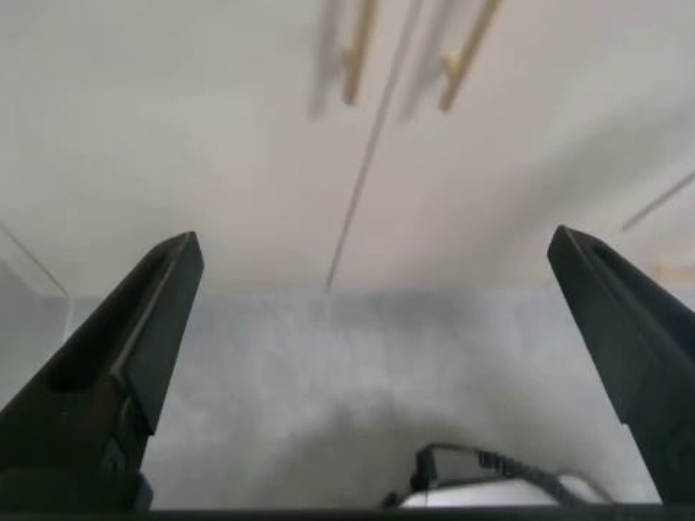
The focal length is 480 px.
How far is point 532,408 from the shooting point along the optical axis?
82.4 cm

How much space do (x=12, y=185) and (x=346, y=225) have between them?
0.310 meters

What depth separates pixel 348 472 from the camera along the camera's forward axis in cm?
72.9

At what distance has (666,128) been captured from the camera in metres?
0.419

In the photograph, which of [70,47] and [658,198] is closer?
[70,47]

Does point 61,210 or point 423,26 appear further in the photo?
point 61,210

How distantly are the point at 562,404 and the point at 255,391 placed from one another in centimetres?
54.6

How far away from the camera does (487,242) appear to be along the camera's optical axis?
0.577 meters

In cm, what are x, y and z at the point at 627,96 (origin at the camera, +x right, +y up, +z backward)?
(22.2, 13.0, -37.3)

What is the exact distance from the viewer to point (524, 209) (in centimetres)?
51.2

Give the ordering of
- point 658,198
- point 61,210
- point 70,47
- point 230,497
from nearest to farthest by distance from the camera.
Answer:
point 70,47 < point 61,210 < point 658,198 < point 230,497

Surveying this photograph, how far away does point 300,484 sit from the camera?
71.1 centimetres

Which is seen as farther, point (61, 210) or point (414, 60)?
point (61, 210)

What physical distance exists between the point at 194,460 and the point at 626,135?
685 millimetres

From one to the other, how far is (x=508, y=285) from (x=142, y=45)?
60.5 centimetres

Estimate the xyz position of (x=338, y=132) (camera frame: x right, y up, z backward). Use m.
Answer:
(-0.007, 0.099, -0.364)

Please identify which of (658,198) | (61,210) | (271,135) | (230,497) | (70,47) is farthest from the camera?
(230,497)

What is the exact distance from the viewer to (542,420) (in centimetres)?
82.2

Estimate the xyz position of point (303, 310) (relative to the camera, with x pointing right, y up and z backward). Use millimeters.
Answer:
(-73, -83, -783)

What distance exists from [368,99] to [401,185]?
0.388 ft

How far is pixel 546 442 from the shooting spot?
81.1 cm

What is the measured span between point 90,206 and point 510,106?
37.6 cm

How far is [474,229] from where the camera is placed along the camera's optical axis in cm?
53.9
